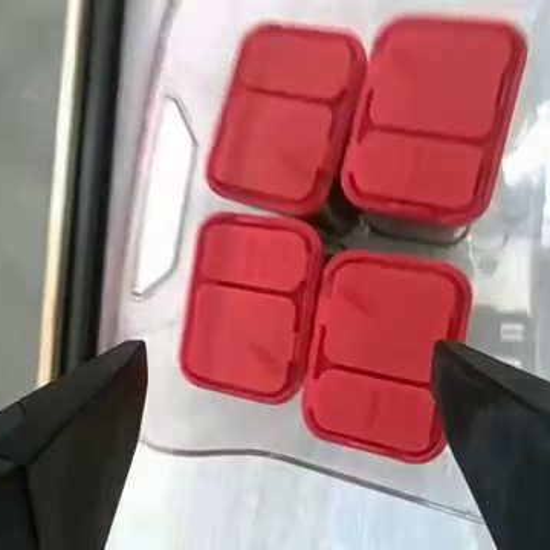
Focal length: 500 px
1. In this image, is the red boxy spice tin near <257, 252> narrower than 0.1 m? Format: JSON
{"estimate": true}
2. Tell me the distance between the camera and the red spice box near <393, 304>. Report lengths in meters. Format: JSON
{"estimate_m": 0.159}
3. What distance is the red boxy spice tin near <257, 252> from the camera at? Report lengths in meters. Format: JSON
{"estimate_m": 0.175}
